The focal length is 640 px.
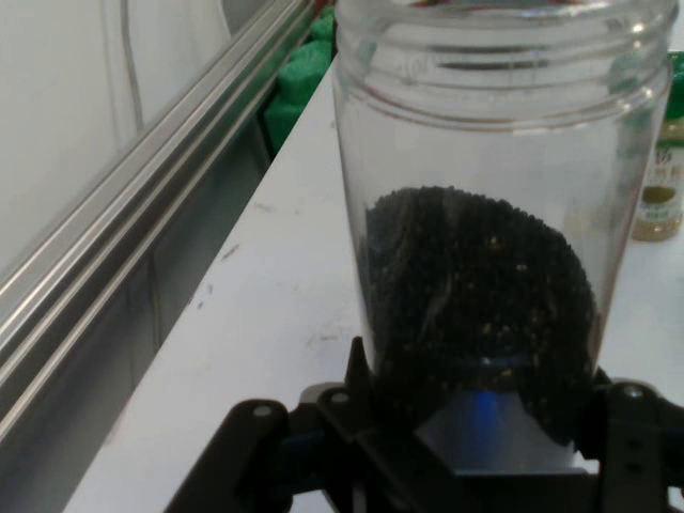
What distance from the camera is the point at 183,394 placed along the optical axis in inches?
14.53

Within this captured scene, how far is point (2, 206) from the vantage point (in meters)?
0.553

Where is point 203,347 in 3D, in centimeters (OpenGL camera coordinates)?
(-8.5, -5.6, -39.7)

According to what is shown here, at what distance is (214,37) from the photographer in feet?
2.888

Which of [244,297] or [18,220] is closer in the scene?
[244,297]

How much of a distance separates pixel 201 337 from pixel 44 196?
0.288 m

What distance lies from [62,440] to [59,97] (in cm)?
32.6

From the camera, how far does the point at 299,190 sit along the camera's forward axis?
1.700ft

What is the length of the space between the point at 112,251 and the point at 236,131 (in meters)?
0.268

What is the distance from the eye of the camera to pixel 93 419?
66.5 centimetres

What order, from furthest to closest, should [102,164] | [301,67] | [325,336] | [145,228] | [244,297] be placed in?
[301,67] > [102,164] > [145,228] > [244,297] > [325,336]

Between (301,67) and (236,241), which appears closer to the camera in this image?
(236,241)

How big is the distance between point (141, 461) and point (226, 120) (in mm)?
493

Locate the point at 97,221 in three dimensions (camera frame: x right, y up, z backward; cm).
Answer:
(-21.4, 3.0, -56.9)

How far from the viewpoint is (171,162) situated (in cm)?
65.4

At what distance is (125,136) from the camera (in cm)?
70.6

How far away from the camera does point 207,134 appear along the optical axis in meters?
0.711
